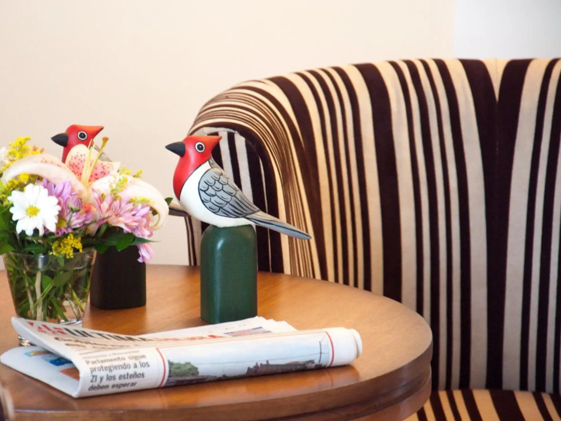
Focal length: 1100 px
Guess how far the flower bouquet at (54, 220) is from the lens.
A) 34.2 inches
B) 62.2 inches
A
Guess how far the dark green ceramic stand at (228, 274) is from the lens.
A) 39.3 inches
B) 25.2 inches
A
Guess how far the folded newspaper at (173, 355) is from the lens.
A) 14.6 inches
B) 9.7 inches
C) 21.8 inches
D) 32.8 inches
D
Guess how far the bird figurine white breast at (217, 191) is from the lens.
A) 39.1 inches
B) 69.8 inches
A
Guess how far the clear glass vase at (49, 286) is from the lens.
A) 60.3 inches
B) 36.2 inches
B
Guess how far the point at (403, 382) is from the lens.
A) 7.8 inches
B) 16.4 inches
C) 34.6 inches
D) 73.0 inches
C
